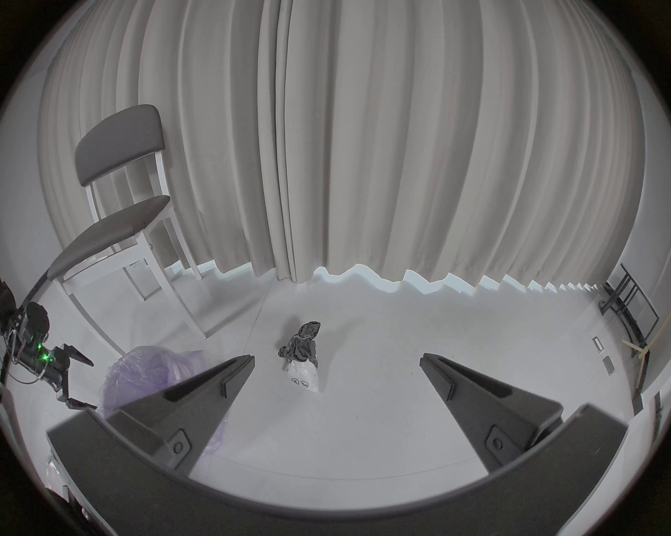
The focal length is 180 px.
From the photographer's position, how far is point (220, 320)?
0.598 m

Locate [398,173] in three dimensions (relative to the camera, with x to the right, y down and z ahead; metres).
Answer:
(0.210, -0.310, 0.529)

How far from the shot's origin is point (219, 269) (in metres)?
0.773

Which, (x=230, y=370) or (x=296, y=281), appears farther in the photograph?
(x=296, y=281)

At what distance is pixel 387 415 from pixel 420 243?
2.018 feet

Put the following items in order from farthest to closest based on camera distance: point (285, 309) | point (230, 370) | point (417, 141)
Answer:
point (285, 309)
point (417, 141)
point (230, 370)

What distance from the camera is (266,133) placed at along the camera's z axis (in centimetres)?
43.3

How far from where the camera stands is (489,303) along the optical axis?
684 mm

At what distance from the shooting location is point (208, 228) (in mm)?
643

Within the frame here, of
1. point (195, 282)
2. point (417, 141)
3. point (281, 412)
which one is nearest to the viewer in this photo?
point (281, 412)

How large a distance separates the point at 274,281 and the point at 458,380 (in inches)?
31.33

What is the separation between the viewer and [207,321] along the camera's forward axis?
58.5cm

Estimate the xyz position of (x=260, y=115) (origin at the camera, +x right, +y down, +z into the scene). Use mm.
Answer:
(-212, -439, 398)

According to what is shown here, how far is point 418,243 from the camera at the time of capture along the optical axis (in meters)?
0.677

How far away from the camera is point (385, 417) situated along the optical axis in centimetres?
37.3

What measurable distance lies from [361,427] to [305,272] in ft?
1.826

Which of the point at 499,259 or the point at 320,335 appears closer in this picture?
the point at 320,335

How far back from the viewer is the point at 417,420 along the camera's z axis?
1.176 ft

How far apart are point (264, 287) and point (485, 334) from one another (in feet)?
3.083

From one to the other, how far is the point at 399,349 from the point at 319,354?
259 mm

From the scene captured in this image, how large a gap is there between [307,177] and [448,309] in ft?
2.426

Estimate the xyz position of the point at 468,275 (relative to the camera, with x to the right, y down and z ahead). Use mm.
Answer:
(635, 35, 735)

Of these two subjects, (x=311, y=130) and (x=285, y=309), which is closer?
(x=311, y=130)
